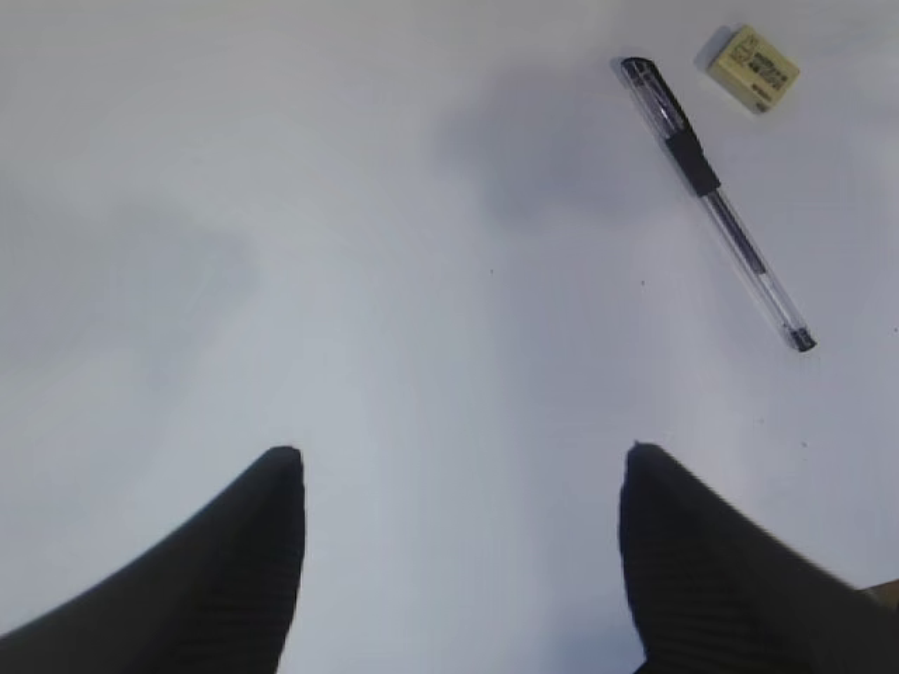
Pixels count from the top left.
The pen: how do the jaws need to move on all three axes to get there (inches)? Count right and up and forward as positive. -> [+4.5, +0.3, +8.1]
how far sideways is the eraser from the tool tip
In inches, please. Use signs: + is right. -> +5.0
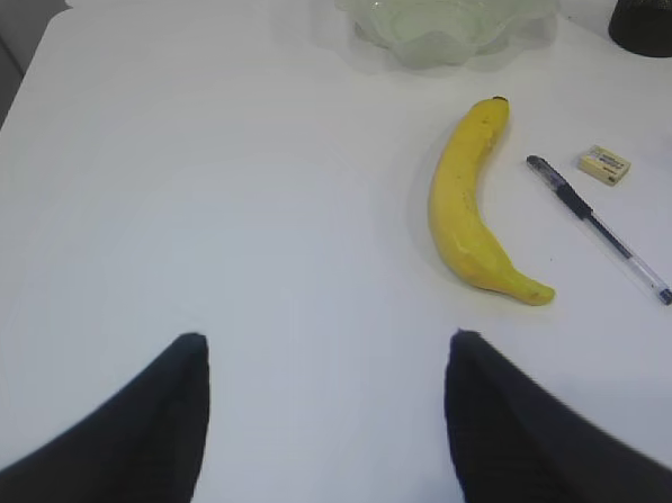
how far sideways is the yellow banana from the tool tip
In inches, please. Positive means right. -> +4.0
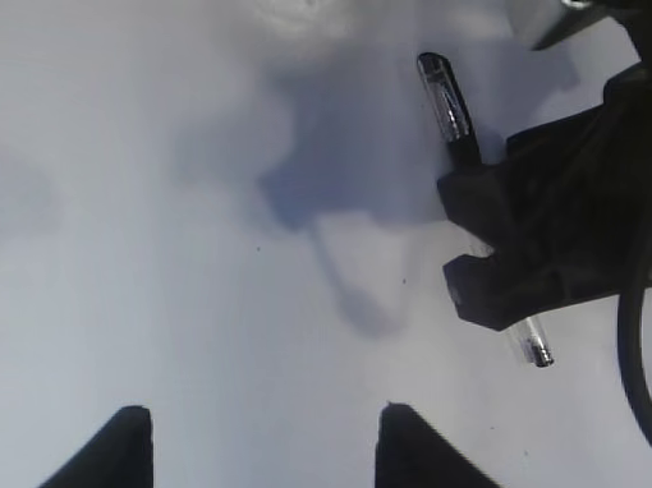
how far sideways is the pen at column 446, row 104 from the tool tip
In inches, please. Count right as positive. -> +3.1
